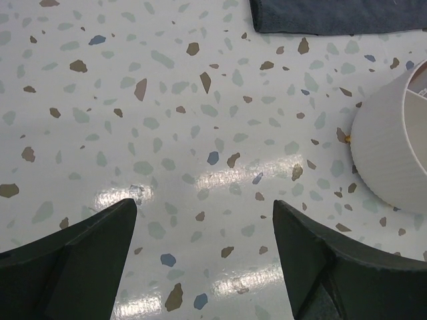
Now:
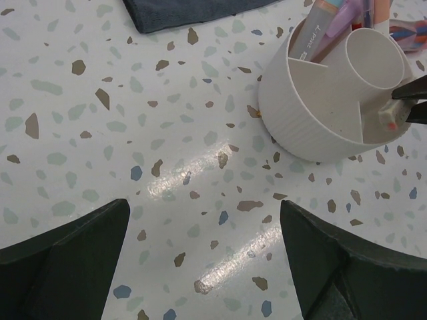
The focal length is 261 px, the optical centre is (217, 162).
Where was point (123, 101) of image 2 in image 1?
[221, 89]
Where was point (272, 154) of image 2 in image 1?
[348, 183]
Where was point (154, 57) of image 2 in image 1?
[262, 56]
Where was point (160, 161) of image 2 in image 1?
[238, 154]
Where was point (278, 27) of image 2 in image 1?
[395, 58]
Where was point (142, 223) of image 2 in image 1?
[204, 205]
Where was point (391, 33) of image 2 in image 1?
out of view
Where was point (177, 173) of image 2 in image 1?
[250, 170]
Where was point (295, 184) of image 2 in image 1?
[364, 222]
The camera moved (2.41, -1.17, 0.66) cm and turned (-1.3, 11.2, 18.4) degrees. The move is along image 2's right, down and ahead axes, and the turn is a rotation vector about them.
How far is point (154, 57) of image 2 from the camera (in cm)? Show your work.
In image 1: (262, 56)
Lens distortion: small
Corrected for the turn = (262, 56) rotated by (1.3, -11.2, -18.4) degrees = (175, 49)
Shift in x = 175 - 154 = 21 px
Pixels from centre = 175 - 217 = -42 px
Depth = (focal length * move right - pixels from centre * move ahead) / shift = (261 * 2.41 - (-42) * 0.66) / 21 = (629.01 - (-27.72)) / 21 = 656.73 / 21 = 31.3 cm
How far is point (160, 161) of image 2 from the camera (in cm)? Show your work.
In image 1: (238, 154)
Lens distortion: small
Corrected for the turn = (238, 154) rotated by (1.3, -11.2, -18.4) degrees = (183, 150)
Shift in x = 183 - 160 = 23 px
Pixels from centre = 183 - 217 = -34 px
Depth = (focal length * move right - pixels from centre * move ahead) / shift = (261 * 2.41 - (-34) * 0.66) / 23 = (629.01 - (-22.44)) / 23 = 651.45 / 23 = 28.3 cm
